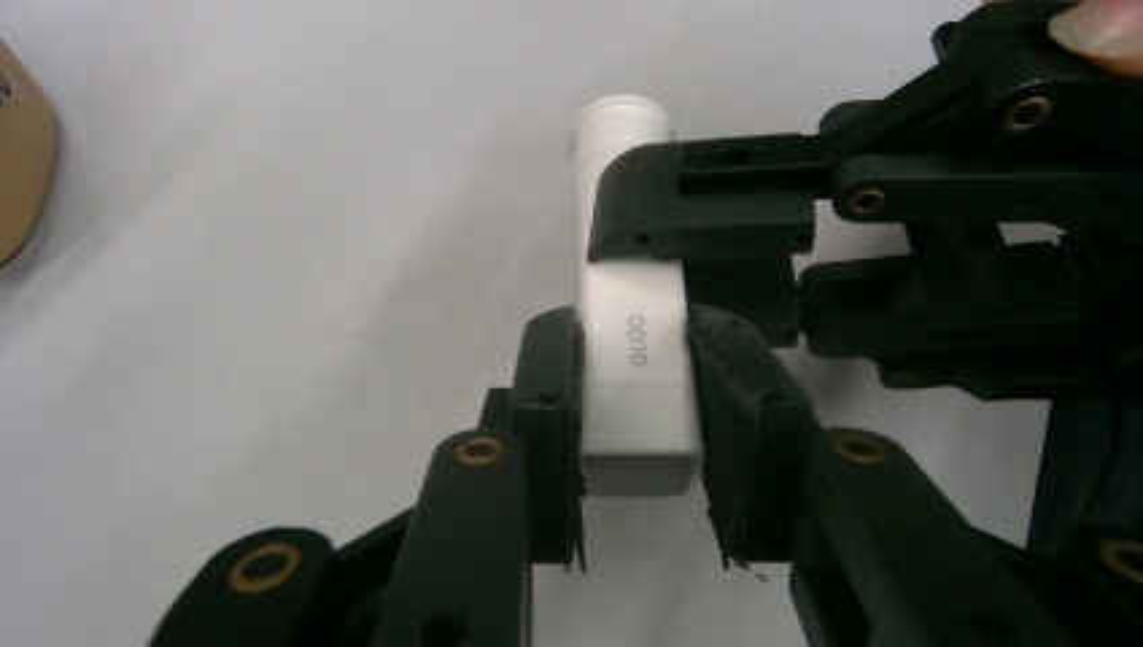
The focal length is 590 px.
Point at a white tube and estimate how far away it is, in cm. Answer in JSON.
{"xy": [640, 408], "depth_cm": 8.3}
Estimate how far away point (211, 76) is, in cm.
20.3
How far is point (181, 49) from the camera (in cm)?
20.6
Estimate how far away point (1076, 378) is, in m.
0.120
